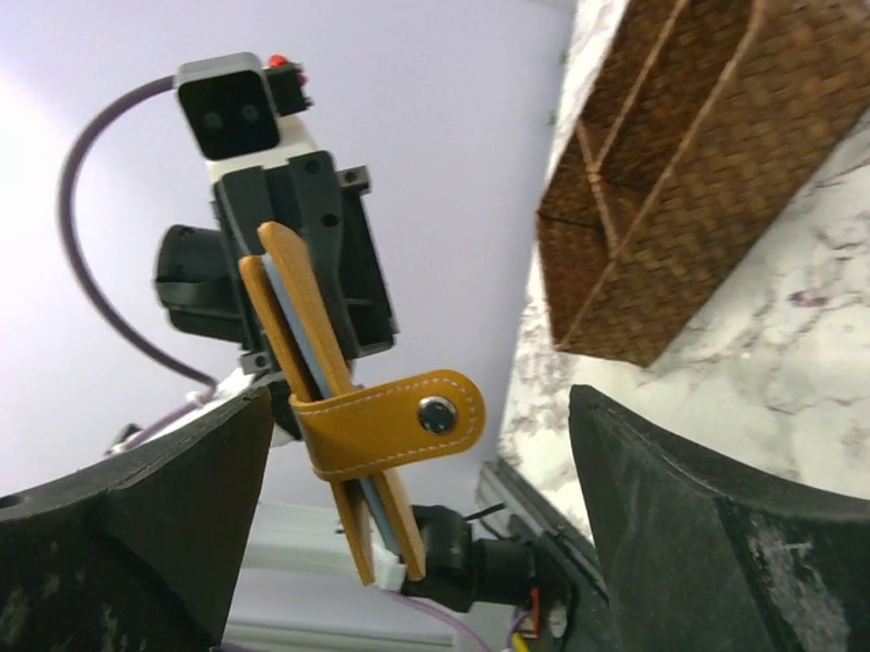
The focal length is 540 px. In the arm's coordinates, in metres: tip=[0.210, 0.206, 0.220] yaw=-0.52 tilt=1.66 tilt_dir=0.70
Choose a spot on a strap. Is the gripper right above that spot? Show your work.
Strap: pixel (378, 414)
Where the gripper would land: (418, 399)
Error right in the picture ≈ 0.003 m
Error up in the picture ≈ -0.014 m
Picture right, in the arm's axes = (cos(yaw), sin(yaw)) = (cos(-0.52), sin(-0.52)) = (0.868, -0.497)
Picture up, in the arm's axes = (-sin(yaw), cos(yaw)) = (0.497, 0.868)
Move = error right * picture right + error up * picture up = 0.003 * (0.868, -0.497) + (-0.014) * (0.497, 0.868) = (-0.004, -0.014) m
New position = tip + move = (0.210, 0.206) + (-0.004, -0.014) = (0.206, 0.192) m
Length of the move = sqrt((-0.004)^2 + (-0.014)^2) = 0.015 m
Lined up (within 0.02 m)? 0.015 < 0.02, so yes
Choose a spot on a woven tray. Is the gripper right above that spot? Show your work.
Woven tray: pixel (721, 102)
Where the gripper would land: (418, 399)
Error right in the picture ≈ 0.095 m
Error up in the picture ≈ 0.165 m
Picture right, in the arm's axes = (cos(yaw), sin(yaw)) = (cos(-0.52), sin(-0.52)) = (0.868, -0.497)
Picture up, in the arm's axes = (-sin(yaw), cos(yaw)) = (0.497, 0.868)
Move = error right * picture right + error up * picture up = 0.095 * (0.868, -0.497) + 0.165 * (0.497, 0.868) = (0.164, 0.096) m
New position = tip + move = (0.210, 0.206) + (0.164, 0.096) = (0.374, 0.302) m
Length of the move = sqrt(0.164^2 + 0.096^2) = 0.190 m
Lined up (within 0.02 m)? 0.190 >= 0.02, so no
